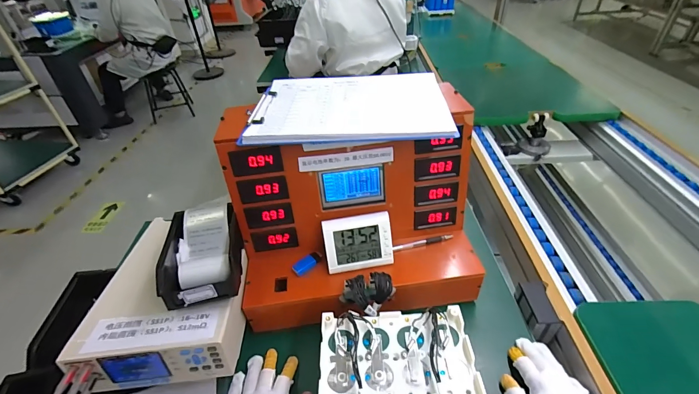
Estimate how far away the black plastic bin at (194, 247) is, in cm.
54.3
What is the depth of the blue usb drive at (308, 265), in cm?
58.5
